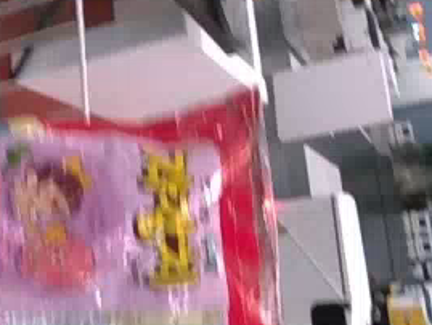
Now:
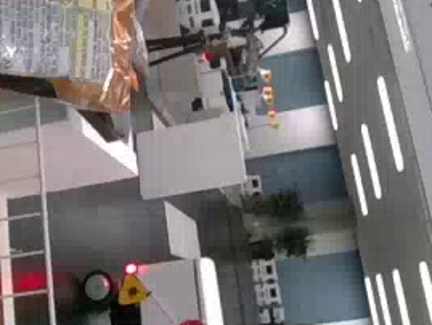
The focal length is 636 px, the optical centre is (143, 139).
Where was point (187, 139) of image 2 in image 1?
[326, 77]
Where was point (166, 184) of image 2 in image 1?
[304, 126]
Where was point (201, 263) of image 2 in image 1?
[340, 198]
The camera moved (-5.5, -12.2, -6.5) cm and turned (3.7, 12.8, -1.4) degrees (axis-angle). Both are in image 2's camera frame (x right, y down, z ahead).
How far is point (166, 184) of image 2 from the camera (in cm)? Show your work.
Match in image 1: (304, 126)
Lens distortion: small
Corrected for the turn = (304, 126) rotated by (-3.7, -12.8, 1.4) degrees = (158, 169)
Disparity in y = 169 - 184 = -15 px
Pixels from centre = 169 - 139 = 30 px
Depth = (focal length * move down - pixels from centre * move ahead) / disparity = (636 * (-12.2) - 30 * (-6.5)) / (-15) = (-7759.2 - (-195)) / (-15) = -7564.2 / (-15) = 504.3 cm
